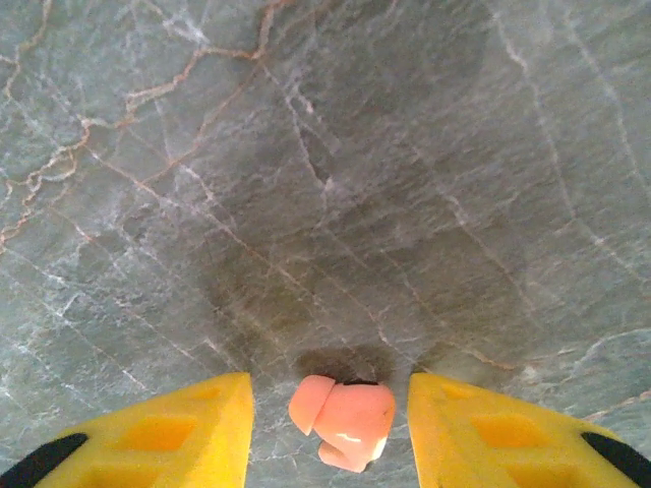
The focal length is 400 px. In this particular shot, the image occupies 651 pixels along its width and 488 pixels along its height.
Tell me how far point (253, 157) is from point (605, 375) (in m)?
0.08

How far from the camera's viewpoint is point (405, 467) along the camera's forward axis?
0.10 metres

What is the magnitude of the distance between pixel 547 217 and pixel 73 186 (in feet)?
0.28

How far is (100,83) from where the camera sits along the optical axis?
6.5 cm

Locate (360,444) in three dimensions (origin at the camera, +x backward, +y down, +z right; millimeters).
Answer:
(-86, 45, 7)

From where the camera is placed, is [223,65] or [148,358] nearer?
[223,65]

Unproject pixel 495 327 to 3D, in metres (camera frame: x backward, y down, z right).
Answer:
(-0.080, 0.018, 0.033)

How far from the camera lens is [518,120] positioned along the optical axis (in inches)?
2.38

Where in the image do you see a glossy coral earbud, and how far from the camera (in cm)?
(345, 421), 8.6 cm

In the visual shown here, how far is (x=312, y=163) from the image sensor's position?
0.07 meters

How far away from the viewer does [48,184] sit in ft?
0.25

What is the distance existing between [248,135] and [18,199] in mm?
50

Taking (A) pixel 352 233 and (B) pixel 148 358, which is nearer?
(A) pixel 352 233

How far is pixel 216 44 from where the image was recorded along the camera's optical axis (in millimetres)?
60

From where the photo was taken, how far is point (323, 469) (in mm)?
110

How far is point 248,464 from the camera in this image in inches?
4.43
